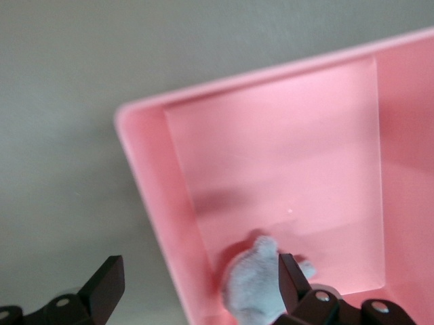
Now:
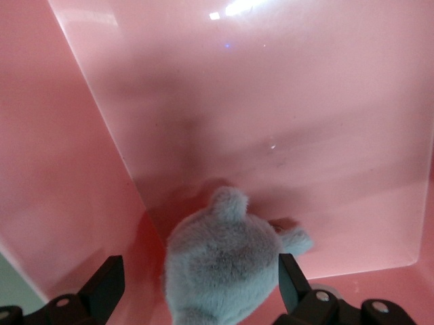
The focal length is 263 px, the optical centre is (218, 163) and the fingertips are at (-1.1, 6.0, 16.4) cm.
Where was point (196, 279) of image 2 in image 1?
[252, 291]
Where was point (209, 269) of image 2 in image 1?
[259, 284]
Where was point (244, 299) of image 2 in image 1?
[278, 303]
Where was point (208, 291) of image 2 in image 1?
[259, 298]
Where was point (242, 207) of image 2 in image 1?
[274, 248]
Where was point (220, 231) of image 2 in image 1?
[263, 262]
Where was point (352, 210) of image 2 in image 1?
[339, 249]
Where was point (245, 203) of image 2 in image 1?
[276, 245]
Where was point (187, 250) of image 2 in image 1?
[244, 274]
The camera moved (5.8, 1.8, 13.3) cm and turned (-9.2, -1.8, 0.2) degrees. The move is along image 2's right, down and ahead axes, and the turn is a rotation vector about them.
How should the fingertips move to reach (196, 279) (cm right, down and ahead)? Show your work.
Same point in image 1: (252, 291)
Lens distortion: small
With the camera's turn undone = (252, 291) rotated by (9.2, 1.8, -0.2) degrees = (258, 242)
Parallax in x = 258 − 196 = 62 px
Pixels from centre = 258 − 218 = 40 px
Depth = (focal length × move right − pixels from centre × move ahead) / parallax = (263 × 5.8 − 40 × 13.3) / 62 = (1525.4 − 532) / 62 = 993.4 / 62 = 16.0 cm
Right of the camera = (x − centre x) × depth / focal length = (196 − 218) × 16.0 / 263 = -1.3 cm
Down from the camera = (y − centre y) × depth / focal length = (279 − 163) × 16.0 / 263 = 7.1 cm
From the fingertips = (right, down, depth) − fingertips = (-1.3, 7.1, 16.0) − (-1.1, 6.0, 16.4) = (-0.2, 1.1, -0.4) cm
Would the fingertips close on that exact spot? maybe
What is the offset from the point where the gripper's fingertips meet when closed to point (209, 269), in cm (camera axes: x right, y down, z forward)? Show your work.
Same point in image 1: (259, 284)
Lens distortion: small
With the camera's turn undone = (259, 284) rotated by (9.2, 1.8, -0.2) degrees = (265, 236)
Parallax in x = 265 − 209 = 56 px
Pixels from centre = 265 − 218 = 47 px
Depth = (focal length × move right − pixels from centre × move ahead) / parallax = (263 × 5.8 − 47 × 13.3) / 56 = (1525.4 − 625.1) / 56 = 900.3 / 56 = 16.1 cm
Right of the camera = (x − centre x) × depth / focal length = (209 − 218) × 16.1 / 263 = -0.6 cm
Down from the camera = (y − centre y) × depth / focal length = (269 − 163) × 16.1 / 263 = 6.5 cm
From the fingertips = (right, down, depth) − fingertips = (-0.6, 6.5, 16.1) − (-1.1, 6.0, 16.4) = (0.5, 0.5, -0.3) cm
Would the fingertips close on that exact spot? yes
